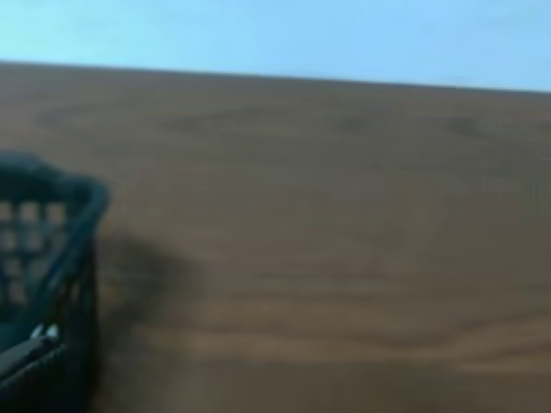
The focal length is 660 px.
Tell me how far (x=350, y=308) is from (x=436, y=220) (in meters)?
0.103

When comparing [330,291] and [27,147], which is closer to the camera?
[330,291]

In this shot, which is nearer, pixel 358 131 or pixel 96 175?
pixel 96 175

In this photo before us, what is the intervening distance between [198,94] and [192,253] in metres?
0.222

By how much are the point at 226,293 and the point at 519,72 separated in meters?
0.371

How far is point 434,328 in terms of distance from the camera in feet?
1.149

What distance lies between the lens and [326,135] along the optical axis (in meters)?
0.531

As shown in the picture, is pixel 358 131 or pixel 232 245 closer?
pixel 232 245

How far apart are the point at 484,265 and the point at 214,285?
16.1 cm

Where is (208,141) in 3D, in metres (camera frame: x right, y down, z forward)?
(-0.050, -0.051, 0.521)

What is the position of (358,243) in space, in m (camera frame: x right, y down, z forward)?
(0.053, 0.023, 0.413)

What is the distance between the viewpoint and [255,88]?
23.82 inches

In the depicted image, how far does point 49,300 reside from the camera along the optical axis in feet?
0.864

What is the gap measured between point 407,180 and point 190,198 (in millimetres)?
153

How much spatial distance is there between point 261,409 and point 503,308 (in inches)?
5.75

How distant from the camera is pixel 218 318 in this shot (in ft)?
1.189

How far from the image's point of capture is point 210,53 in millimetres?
607

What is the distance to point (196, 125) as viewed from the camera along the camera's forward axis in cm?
54.4

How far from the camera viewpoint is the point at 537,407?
0.999 feet

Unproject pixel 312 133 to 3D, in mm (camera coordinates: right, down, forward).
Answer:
(31, -59, 534)

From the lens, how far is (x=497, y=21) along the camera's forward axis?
561mm

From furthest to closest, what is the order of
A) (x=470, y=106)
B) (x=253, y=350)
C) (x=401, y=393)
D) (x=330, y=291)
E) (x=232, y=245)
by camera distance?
(x=470, y=106), (x=232, y=245), (x=330, y=291), (x=253, y=350), (x=401, y=393)

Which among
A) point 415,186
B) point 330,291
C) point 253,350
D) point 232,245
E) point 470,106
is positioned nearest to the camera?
point 253,350
